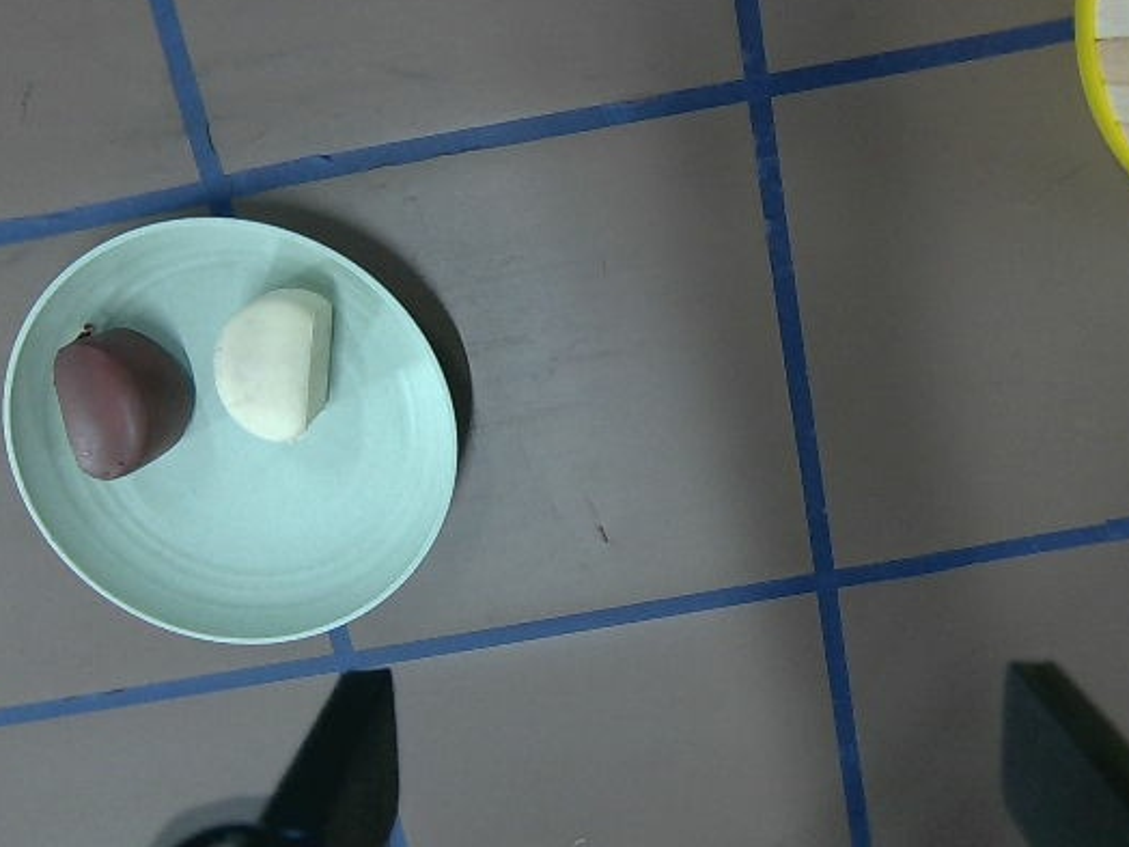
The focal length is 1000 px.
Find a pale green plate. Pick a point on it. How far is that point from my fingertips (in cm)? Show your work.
Where the fingertips would meet: pixel (692, 691), depth ≈ 16.0 cm
Pale green plate: pixel (238, 539), depth ≈ 47.3 cm
Ahead = object depth - fingertip depth = 47.3 - 16.0 = 31.3 cm
Right of the fingertips ≈ -19.3 cm
Down from the fingertips ≈ 4.2 cm
Total distance = sqrt(ahead^2 + right^2 + down^2) = sqrt(31.3^2 + (-19.3)^2 + 4.2^2) = 37.0 cm
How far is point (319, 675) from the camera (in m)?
0.496
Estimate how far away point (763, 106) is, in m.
0.430
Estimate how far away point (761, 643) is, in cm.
49.3
